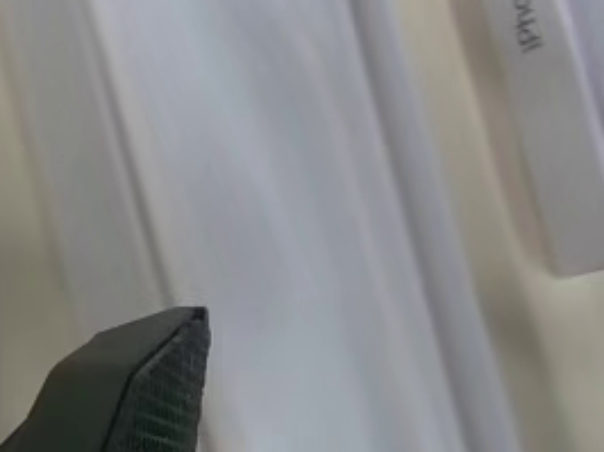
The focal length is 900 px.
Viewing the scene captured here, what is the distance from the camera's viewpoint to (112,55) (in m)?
0.14

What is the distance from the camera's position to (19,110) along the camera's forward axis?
0.463 feet

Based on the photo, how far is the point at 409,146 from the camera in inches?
8.68

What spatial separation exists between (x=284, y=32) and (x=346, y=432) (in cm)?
8.7

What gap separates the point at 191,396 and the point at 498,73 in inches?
8.67

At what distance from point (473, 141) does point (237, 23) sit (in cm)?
10.4

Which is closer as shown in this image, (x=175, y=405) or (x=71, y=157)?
(x=175, y=405)

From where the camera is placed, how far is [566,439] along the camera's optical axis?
0.865 feet

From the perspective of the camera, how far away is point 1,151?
0.14m

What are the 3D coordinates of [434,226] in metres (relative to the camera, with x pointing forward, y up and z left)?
(0.219, 0.000, -0.033)

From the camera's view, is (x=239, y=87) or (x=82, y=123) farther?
(x=239, y=87)

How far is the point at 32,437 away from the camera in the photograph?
0.232 feet

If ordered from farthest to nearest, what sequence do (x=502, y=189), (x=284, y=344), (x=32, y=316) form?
(x=502, y=189), (x=284, y=344), (x=32, y=316)

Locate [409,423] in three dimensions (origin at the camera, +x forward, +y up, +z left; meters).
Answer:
(0.199, -0.044, -0.024)

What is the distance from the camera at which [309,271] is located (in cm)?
18.5

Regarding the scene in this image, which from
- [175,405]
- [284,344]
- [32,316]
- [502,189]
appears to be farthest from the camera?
[502,189]

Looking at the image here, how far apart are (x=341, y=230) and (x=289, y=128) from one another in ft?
0.08

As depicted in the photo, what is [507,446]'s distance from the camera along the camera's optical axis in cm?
21.8

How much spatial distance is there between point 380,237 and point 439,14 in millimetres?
95

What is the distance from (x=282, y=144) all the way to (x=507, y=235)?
0.351 ft

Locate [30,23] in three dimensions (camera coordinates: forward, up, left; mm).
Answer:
(143, 31, 42)

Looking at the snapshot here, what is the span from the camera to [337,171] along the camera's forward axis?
20.2 cm

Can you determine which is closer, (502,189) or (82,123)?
(82,123)
